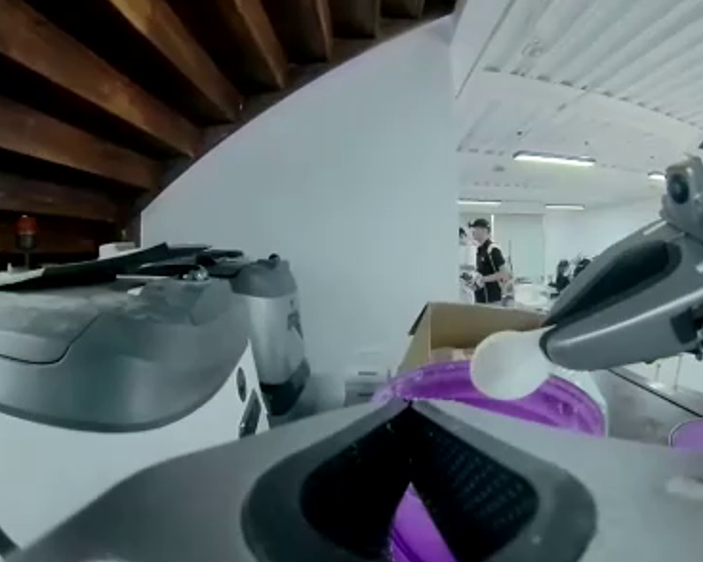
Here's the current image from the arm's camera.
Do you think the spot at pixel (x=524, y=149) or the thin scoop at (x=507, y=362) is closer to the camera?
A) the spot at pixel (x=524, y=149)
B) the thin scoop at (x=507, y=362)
B)
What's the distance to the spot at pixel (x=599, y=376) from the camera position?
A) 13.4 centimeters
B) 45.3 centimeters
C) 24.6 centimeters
B)
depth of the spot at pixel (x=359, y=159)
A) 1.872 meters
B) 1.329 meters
B)
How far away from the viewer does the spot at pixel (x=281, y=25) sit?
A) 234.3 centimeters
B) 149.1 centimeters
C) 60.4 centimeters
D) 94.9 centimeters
D)
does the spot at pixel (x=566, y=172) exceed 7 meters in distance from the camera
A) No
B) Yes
A)
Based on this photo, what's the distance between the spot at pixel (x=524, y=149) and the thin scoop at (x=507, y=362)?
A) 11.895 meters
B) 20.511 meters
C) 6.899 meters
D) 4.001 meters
D)
